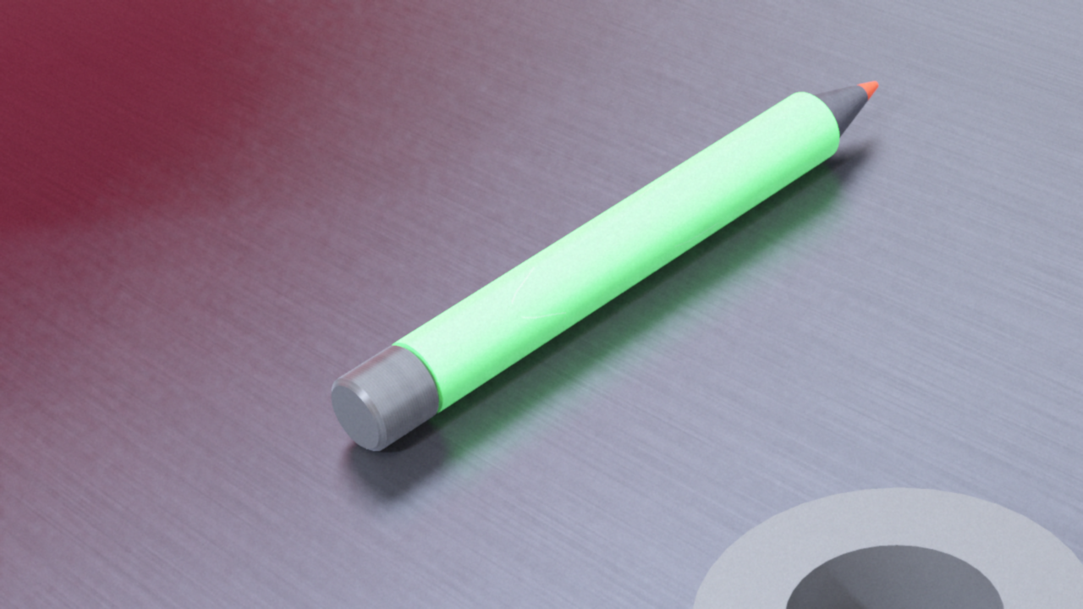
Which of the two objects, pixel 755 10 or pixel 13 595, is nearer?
pixel 13 595

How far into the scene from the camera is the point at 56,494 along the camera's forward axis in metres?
0.423

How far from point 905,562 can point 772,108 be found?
146 mm

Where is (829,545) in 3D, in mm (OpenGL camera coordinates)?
(44, -37, -356)

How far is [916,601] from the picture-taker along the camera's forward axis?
36.0 centimetres

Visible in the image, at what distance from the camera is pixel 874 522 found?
359 mm

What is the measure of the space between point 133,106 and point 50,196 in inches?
1.58

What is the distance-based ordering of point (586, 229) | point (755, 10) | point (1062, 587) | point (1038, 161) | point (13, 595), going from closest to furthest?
1. point (1062, 587)
2. point (13, 595)
3. point (586, 229)
4. point (1038, 161)
5. point (755, 10)

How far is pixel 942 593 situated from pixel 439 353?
4.28 inches

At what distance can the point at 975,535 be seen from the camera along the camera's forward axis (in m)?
0.354

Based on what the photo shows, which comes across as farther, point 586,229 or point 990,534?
point 586,229

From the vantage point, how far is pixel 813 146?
474 millimetres

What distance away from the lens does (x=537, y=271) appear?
1.435ft

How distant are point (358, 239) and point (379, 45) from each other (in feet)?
0.284

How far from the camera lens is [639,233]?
44.8cm

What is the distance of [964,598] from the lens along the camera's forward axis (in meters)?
0.354

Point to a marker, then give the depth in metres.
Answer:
(589, 267), 0.441 metres

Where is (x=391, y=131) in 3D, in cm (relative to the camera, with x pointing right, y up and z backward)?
(-3.3, 3.8, -51.9)
